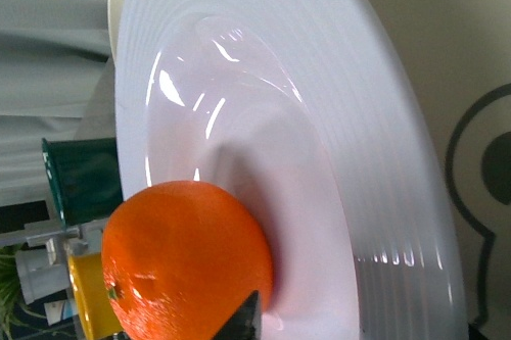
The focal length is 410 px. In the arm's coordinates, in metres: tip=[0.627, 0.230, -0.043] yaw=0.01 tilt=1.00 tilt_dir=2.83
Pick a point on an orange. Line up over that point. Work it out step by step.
Orange: at (186, 253)
Spot straight below the gripper: (403, 278)
Error right in the picture ≈ -0.065 m
Error up in the picture ≈ -0.006 m (as if seen from straight overhead; perspective puts the point's pixel above the landing spot)
Picture right, in the arm's axes = (cos(yaw), sin(yaw)) = (cos(0.01), sin(0.01)) = (1.000, 0.010)
Picture up, in the arm's axes = (-sin(yaw), cos(yaw)) = (-0.010, 1.000)
Move = error right · picture right + error up · picture up = -0.065 · (1.000, 0.010) + (-0.006) · (-0.010, 1.000) = (-0.065, -0.007) m
New position = tip + move = (0.627, 0.230) + (-0.065, -0.007) = (0.562, 0.223) m
Length of the move = √((-0.065)² + (-0.007)²) = 0.065 m
Already lined up (within 0.02 m)? 0.065 ≥ 0.02, so no
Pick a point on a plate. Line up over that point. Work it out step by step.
Plate: at (263, 87)
Spot straight below the gripper: (403, 278)
Error right in the picture ≈ -0.059 m
Error up in the picture ≈ 0.053 m
Picture right, in the arm's axes = (cos(yaw), sin(yaw)) = (cos(0.01), sin(0.01)) = (1.000, 0.010)
Picture up, in the arm's axes = (-sin(yaw), cos(yaw)) = (-0.010, 1.000)
Move = error right · picture right + error up · picture up = -0.059 · (1.000, 0.010) + 0.053 · (-0.010, 1.000) = (-0.060, 0.052) m
New position = tip + move = (0.627, 0.230) + (-0.060, 0.052) = (0.567, 0.282) m
Length of the move = √((-0.060)² + 0.052²) = 0.079 m
Already lined up (within 0.02 m)? 0.079 ≥ 0.02, so no
